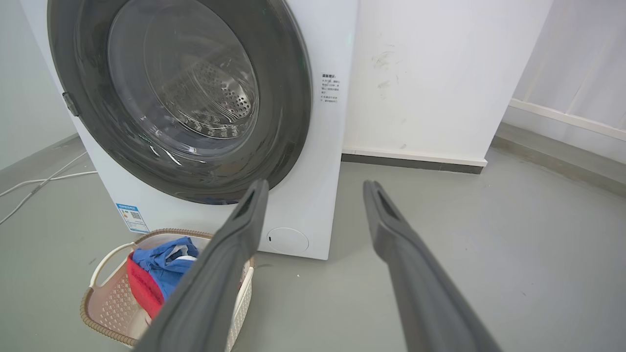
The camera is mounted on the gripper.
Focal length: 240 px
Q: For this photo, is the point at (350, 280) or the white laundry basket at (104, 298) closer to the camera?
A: The white laundry basket at (104, 298)
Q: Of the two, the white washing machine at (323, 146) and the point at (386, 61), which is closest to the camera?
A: The white washing machine at (323, 146)
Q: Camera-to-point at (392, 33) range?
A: 86.4 centimetres
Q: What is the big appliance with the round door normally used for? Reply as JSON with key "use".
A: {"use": "washing clothes"}
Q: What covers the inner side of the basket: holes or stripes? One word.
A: Holes
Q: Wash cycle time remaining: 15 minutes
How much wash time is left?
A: 15 minutes
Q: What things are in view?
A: Washing machine, basket, clothes, cable, gripper fingers
